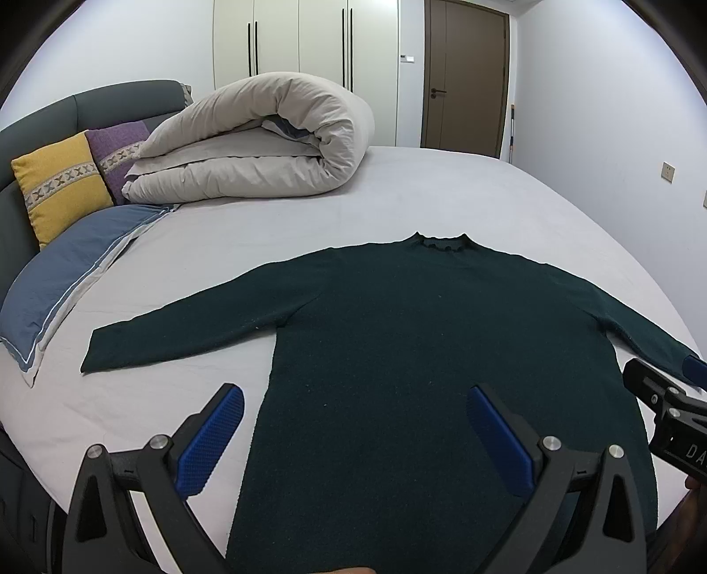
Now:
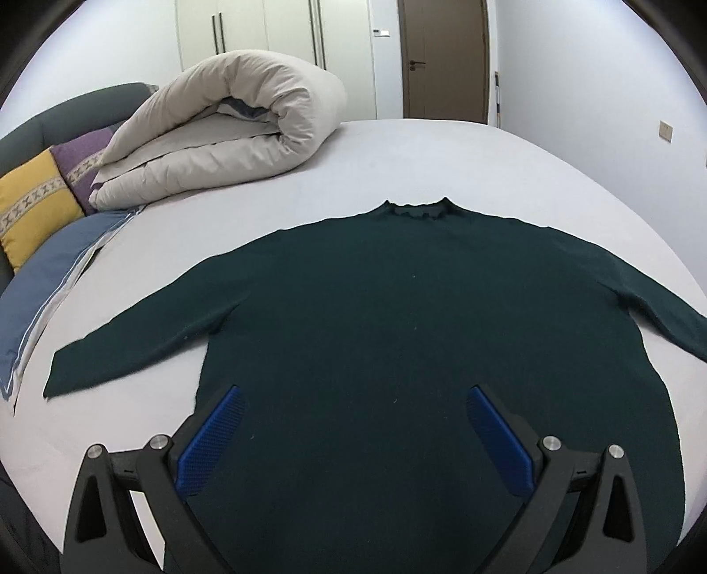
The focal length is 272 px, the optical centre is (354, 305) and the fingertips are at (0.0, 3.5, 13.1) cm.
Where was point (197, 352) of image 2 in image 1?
[265, 341]
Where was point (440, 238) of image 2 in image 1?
[459, 268]
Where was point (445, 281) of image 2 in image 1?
[464, 302]
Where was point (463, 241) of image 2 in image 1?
[478, 272]
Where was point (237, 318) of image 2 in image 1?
[301, 317]
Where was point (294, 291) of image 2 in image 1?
[350, 300]
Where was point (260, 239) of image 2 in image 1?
[313, 254]
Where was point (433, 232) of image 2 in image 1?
[454, 263]
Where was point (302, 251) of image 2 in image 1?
[353, 269]
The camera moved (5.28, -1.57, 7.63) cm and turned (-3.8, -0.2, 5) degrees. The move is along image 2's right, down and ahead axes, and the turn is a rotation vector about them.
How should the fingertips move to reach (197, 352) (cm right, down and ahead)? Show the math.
Same point in image 1: (265, 341)
Lens distortion: too large to triangulate
Estimated depth: about 23.1 cm
Right of the camera: about -15.4 cm
Down from the camera: about 4.6 cm
From the fingertips = (right, down, depth) - fingertips = (-15.4, 4.6, 23.1) - (0.0, 3.5, 13.1) = (-15.4, 1.1, 10.0) cm
If I closed now, would that point be between the fingertips? no
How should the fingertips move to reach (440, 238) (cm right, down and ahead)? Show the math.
Same point in image 1: (459, 268)
Lens distortion: too large to triangulate
Estimated depth: about 30.5 cm
Right of the camera: about 10.2 cm
Down from the camera: about -8.0 cm
From the fingertips = (right, down, depth) - fingertips = (10.2, -8.0, 30.5) - (0.0, 3.5, 13.1) = (10.2, -11.5, 17.4) cm
If I closed now, would that point be between the fingertips? no
